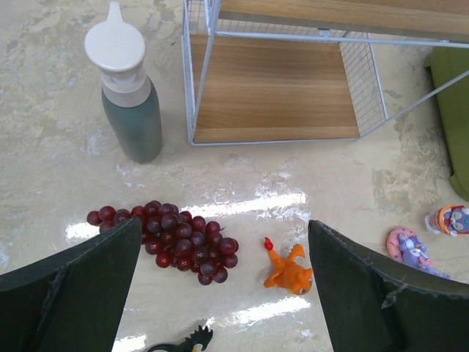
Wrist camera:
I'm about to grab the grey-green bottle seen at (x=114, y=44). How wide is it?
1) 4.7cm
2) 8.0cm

1

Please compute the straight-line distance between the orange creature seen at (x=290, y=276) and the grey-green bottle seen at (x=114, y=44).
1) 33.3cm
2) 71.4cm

1

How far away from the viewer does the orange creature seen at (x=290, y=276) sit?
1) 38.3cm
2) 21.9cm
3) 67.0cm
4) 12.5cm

1

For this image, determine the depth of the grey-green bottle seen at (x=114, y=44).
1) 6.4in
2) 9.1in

2

